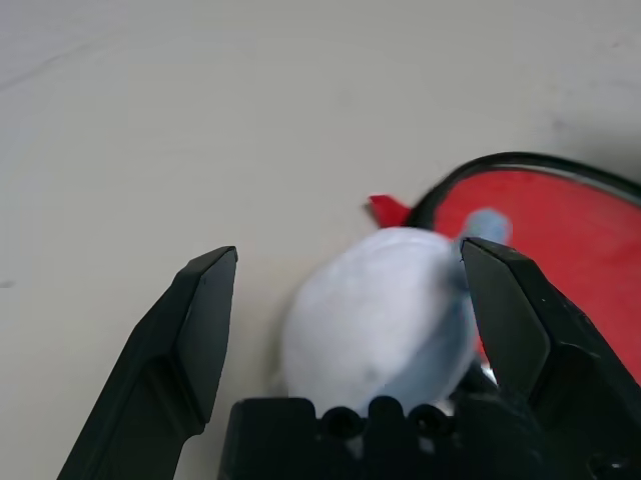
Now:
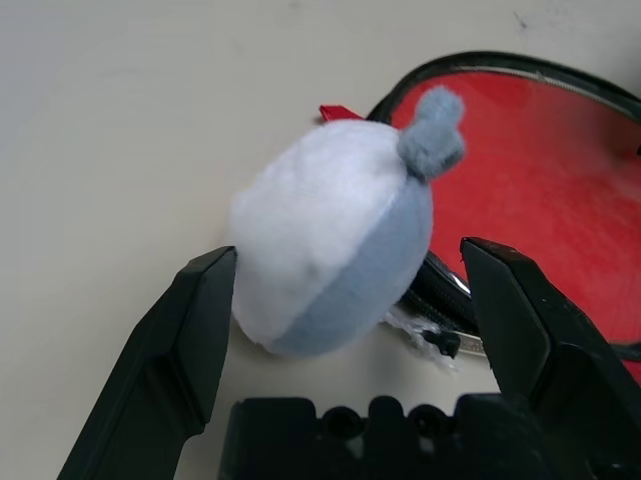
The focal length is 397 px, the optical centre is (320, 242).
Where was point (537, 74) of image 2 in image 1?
[573, 173]
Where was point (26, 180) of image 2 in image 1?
[108, 250]
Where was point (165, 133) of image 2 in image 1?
[228, 212]
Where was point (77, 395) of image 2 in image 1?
hidden
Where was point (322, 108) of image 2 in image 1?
[370, 198]
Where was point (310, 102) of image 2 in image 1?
[358, 188]
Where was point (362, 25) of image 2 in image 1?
[405, 117]
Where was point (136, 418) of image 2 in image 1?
on the gripper
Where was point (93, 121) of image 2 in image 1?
[167, 199]
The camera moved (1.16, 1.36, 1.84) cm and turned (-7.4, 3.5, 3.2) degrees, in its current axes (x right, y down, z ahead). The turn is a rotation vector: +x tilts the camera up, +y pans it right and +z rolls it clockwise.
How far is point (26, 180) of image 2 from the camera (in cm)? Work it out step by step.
Match in image 1: (108, 250)
Lens distortion: small
Without the rotation = (108, 250) rotated by (7.4, -3.5, -3.2) degrees = (74, 211)
Shift in x = 74 - 26 = 48 px
Pixels from centre = 74 - 320 = -246 px
Depth = (focal length * move right - pixels from centre * move ahead) / shift = (397 * 1.16 - (-246) * 1.84) / 48 = (460.52 - (-452.64)) / 48 = 913.16 / 48 = 19.0 cm
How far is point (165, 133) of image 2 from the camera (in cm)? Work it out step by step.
Match in image 1: (228, 212)
Lens distortion: small
Without the rotation = (228, 212) rotated by (7.4, -3.5, -3.2) degrees = (197, 165)
Shift in x = 197 - 165 = 32 px
Pixels from centre = 197 - 320 = -123 px
Depth = (focal length * move right - pixels from centre * move ahead) / shift = (397 * 1.16 - (-123) * 1.84) / 32 = (460.52 - (-226.32)) / 32 = 686.84 / 32 = 21.5 cm
